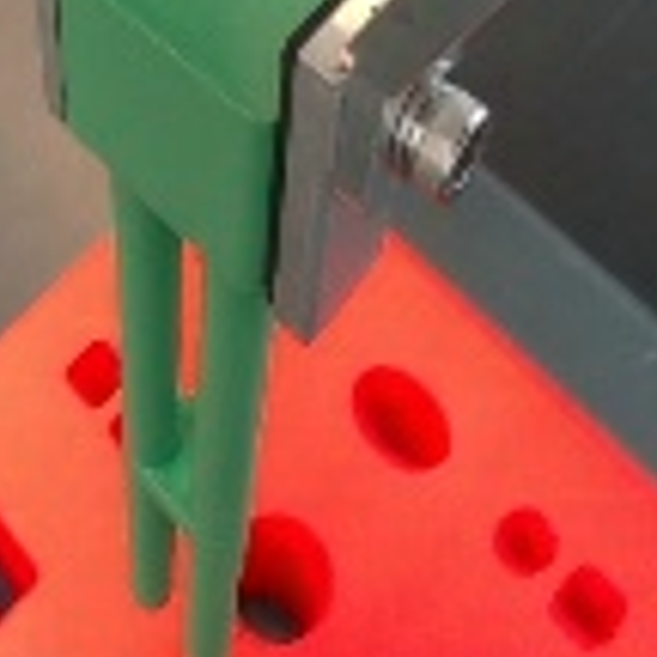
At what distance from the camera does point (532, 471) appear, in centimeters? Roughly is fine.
Around 35 cm.

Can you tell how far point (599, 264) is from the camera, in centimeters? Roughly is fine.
Around 46 cm.

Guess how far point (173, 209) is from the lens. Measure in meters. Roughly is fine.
Around 0.14 m.

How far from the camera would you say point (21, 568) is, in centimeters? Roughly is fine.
Around 32 cm.

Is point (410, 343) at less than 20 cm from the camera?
No.

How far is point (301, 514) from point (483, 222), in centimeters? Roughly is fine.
Around 18 cm.

